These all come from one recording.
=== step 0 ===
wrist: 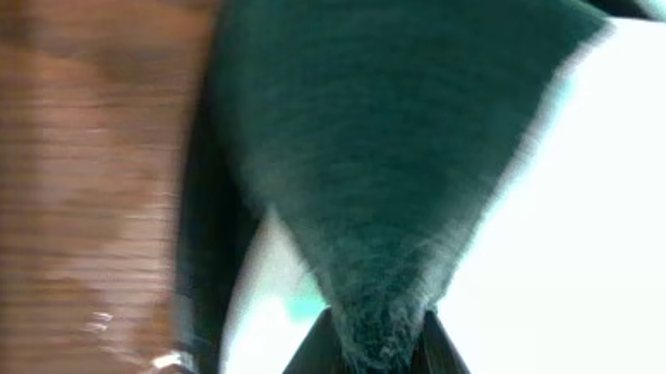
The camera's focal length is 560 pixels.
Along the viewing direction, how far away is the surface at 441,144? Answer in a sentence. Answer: The z-distance from the camera to the surface at 441,144 is 0.145 m.
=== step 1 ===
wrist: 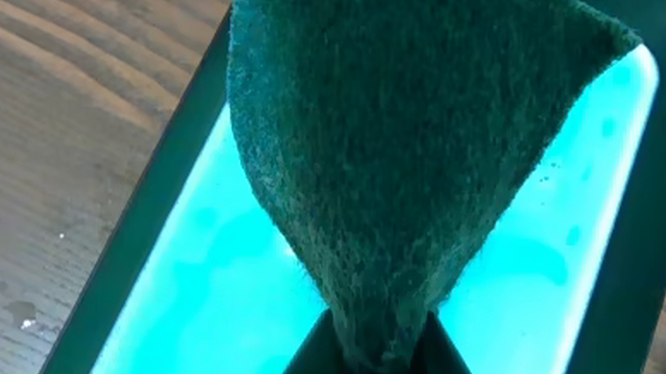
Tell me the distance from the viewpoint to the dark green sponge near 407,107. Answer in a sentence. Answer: The camera is separated from the dark green sponge near 407,107 by 0.078 m.
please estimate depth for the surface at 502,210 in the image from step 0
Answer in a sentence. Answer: The depth of the surface at 502,210 in the image from step 0 is 0.156 m.
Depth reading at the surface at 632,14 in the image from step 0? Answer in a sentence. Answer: Relative to the camera, the surface at 632,14 in the image from step 0 sits at a depth of 0.150 m.
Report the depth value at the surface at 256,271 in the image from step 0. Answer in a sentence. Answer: The camera is separated from the surface at 256,271 in the image from step 0 by 0.149 m.
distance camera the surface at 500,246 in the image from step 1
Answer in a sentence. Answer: The surface at 500,246 in the image from step 1 lies at roughly 0.232 m from the camera.
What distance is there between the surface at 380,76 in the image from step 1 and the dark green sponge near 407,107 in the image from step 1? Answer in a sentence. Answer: The actual distance between the surface at 380,76 in the image from step 1 and the dark green sponge near 407,107 in the image from step 1 is close to 0.006 m.
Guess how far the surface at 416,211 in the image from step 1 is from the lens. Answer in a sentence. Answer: The scene depth at the surface at 416,211 in the image from step 1 is 0.076 m.
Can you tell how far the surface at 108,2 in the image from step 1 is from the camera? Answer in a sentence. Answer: The surface at 108,2 in the image from step 1 is at a depth of 0.225 m.
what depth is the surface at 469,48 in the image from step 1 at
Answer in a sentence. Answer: The estimated depth of the surface at 469,48 in the image from step 1 from the camera is 0.079 m.
